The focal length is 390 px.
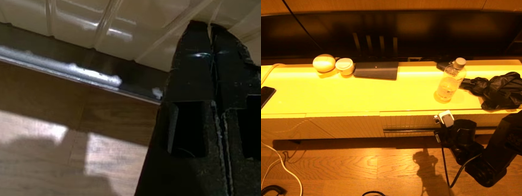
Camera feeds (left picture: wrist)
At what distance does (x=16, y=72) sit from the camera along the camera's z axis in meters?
0.45

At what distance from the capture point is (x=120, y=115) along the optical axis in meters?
0.47

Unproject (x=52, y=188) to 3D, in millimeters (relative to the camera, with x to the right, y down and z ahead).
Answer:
(-85, 99, 455)

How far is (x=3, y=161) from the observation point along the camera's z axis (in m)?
0.45

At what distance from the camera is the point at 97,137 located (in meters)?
0.47

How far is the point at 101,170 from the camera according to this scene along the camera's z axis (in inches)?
18.27

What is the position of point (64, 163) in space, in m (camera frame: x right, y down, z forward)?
(-0.072, 0.072, 0.459)

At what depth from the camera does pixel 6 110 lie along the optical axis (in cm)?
45.3

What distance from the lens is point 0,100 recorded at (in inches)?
17.84

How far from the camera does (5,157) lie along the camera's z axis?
0.45 m

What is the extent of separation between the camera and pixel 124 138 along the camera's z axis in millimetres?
471
